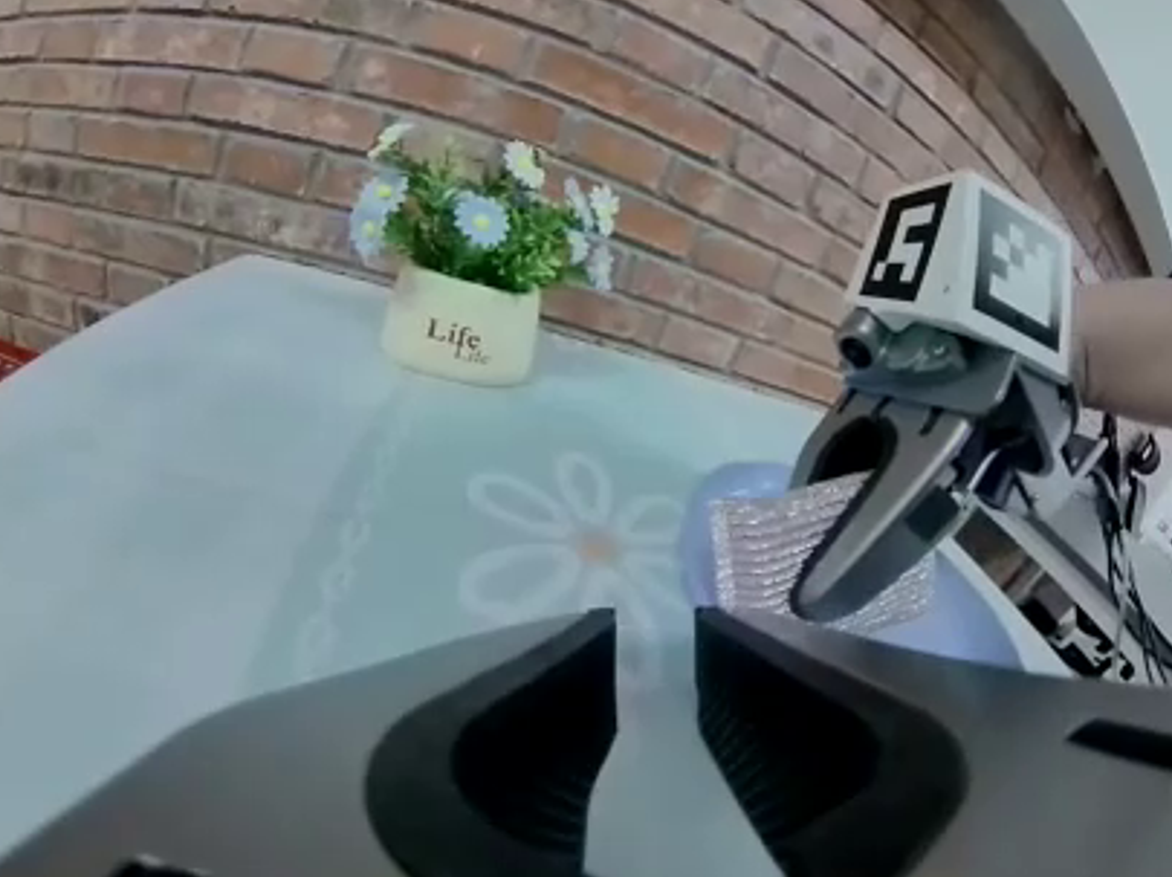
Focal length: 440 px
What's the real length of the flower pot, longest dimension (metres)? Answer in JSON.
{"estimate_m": 0.115}
